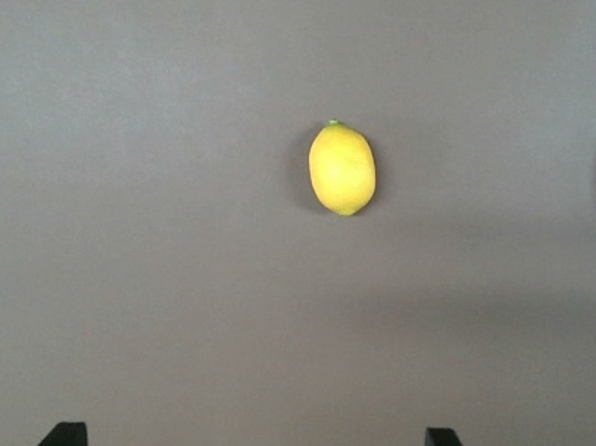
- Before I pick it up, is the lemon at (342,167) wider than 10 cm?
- Nope
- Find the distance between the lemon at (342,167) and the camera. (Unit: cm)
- Somewhere near 53.0 cm.
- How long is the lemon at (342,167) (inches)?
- Roughly 3.4 in.
